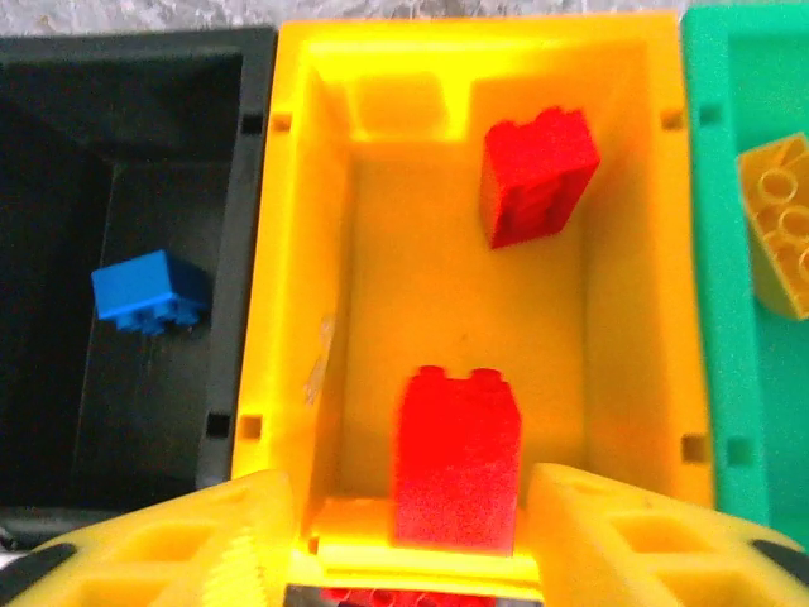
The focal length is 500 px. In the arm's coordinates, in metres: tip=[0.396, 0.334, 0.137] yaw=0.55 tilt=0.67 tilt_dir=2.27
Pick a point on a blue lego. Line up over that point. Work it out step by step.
Blue lego: pixel (149, 291)
Spot straight below the gripper: (442, 450)
Offset right in the picture ≈ -0.111 m
Offset up in the picture ≈ 0.062 m
Picture right, in the arm's axes = (cos(yaw), sin(yaw)) = (cos(0.55), sin(0.55)) = (0.853, 0.523)
Picture up, in the arm's axes = (-sin(yaw), cos(yaw)) = (-0.523, 0.853)
Move = offset right · picture right + offset up · picture up = -0.111 · (0.853, 0.523) + 0.062 · (-0.523, 0.853) = (-0.127, -0.005) m
Goal = tip + move = (0.396, 0.334) + (-0.127, -0.005) = (0.269, 0.329) m
Distance to move = √((-0.127)² + (-0.005)²) = 0.127 m
Lined up before the move (within 0.02 m)? 0.127 ≥ 0.02, so no
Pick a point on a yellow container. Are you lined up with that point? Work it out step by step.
Yellow container: pixel (283, 316)
Spot straight below the gripper: (442, 450)
Offset right in the picture ≈ -0.039 m
Offset up in the picture ≈ 0.042 m
Picture right, in the arm's axes = (cos(yaw), sin(yaw)) = (cos(0.55), sin(0.55)) = (0.853, 0.523)
Picture up, in the arm's axes = (-sin(yaw), cos(yaw)) = (-0.523, 0.853)
Move = offset right · picture right + offset up · picture up = -0.039 · (0.853, 0.523) + 0.042 · (-0.523, 0.853) = (-0.055, 0.015) m
Goal = tip + move = (0.396, 0.334) + (-0.055, 0.015) = (0.341, 0.349) m
Distance to move = √((-0.055)² + 0.015²) = 0.057 m
Lined up (within 0.02 m)? 0.057 ≥ 0.02, so no
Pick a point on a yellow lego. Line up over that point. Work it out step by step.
Yellow lego: pixel (776, 223)
Spot straight below the gripper: (442, 450)
Offset right in the picture ≈ 0.124 m
Offset up in the picture ≈ 0.079 m
Picture right, in the arm's axes = (cos(yaw), sin(yaw)) = (cos(0.55), sin(0.55)) = (0.853, 0.523)
Picture up, in the arm's axes = (-sin(yaw), cos(yaw)) = (-0.523, 0.853)
Move = offset right · picture right + offset up · picture up = 0.124 · (0.853, 0.523) + 0.079 · (-0.523, 0.853) = (0.064, 0.132) m
Goal = tip + move = (0.396, 0.334) + (0.064, 0.132) = (0.460, 0.466) m
Distance to move = √(0.064² + 0.132²) = 0.147 m
Lined up before the move (within 0.02 m)? 0.147 ≥ 0.02, so no
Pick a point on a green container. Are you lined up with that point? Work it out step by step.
Green container: pixel (716, 253)
Spot straight below the gripper: (442, 450)
Offset right in the picture ≈ 0.077 m
Offset up in the picture ≈ 0.053 m
Picture right, in the arm's axes = (cos(yaw), sin(yaw)) = (cos(0.55), sin(0.55)) = (0.853, 0.523)
Picture up, in the arm's axes = (-sin(yaw), cos(yaw)) = (-0.523, 0.853)
Move = offset right · picture right + offset up · picture up = 0.077 · (0.853, 0.523) + 0.053 · (-0.523, 0.853) = (0.038, 0.085) m
Goal = tip + move = (0.396, 0.334) + (0.038, 0.085) = (0.434, 0.419) m
Distance to move = √(0.038² + 0.085²) = 0.093 m
Lined up (within 0.02 m)? 0.093 ≥ 0.02, so no
